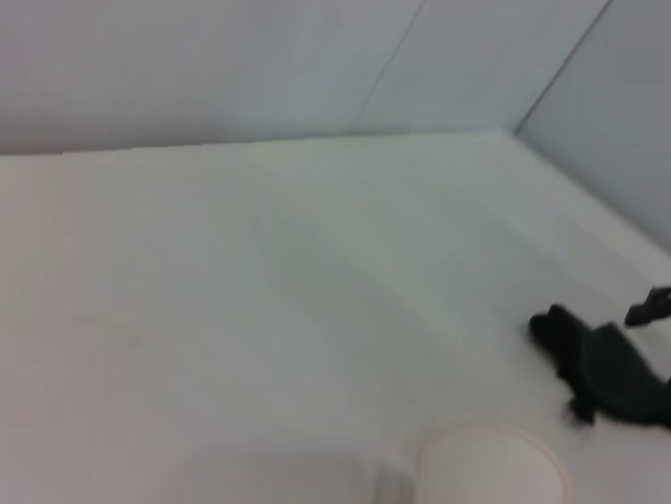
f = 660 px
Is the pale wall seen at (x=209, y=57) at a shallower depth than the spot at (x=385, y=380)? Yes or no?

no

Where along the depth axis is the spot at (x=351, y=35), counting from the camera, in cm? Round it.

55 centimetres

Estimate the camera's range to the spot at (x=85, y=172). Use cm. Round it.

42 centimetres

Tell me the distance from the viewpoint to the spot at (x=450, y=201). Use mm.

648 millimetres

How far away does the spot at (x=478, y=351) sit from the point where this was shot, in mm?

470 millimetres

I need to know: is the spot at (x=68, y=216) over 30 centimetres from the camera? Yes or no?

yes

